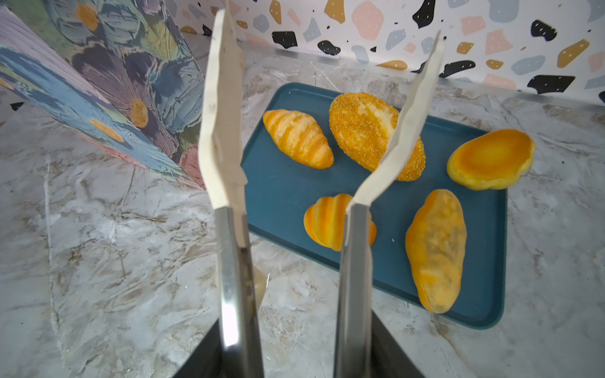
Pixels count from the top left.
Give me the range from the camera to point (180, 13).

50 cm.

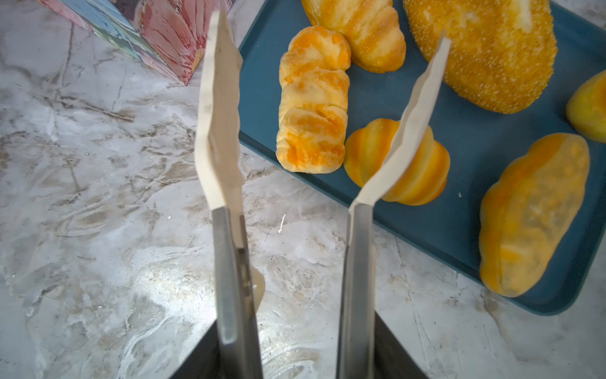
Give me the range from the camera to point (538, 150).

17 cm.

